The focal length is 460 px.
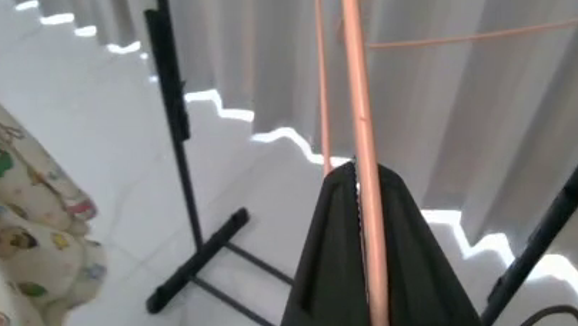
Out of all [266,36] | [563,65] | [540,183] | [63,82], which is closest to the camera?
[563,65]

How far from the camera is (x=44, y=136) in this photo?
165.6 centimetres

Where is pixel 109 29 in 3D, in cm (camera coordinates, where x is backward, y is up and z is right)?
(-199.2, 55.4, -74.6)

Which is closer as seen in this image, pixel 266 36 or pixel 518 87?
pixel 518 87

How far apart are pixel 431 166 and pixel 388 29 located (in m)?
0.42

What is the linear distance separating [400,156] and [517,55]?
1.606 feet

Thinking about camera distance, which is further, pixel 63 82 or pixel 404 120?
pixel 63 82

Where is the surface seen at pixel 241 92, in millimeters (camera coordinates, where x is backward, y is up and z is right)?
(-1708, 256, -170)

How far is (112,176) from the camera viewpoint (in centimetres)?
154.2

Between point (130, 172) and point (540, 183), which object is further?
point (130, 172)

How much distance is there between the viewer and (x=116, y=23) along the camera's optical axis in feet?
6.40

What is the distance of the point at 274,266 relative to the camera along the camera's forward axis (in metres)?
1.32

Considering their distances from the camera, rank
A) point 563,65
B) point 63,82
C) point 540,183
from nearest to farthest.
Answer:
point 563,65
point 540,183
point 63,82

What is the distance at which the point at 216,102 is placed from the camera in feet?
5.88

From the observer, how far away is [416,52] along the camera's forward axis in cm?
120.0

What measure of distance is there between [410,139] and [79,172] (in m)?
1.07

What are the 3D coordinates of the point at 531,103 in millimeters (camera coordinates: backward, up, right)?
(-1075, 144, 583)

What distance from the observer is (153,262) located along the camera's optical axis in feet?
4.33

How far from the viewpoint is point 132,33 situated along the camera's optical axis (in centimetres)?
199.7

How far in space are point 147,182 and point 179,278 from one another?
1.337ft

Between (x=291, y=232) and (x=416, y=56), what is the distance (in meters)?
0.62

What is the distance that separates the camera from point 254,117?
1673mm

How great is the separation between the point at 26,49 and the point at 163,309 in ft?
4.62
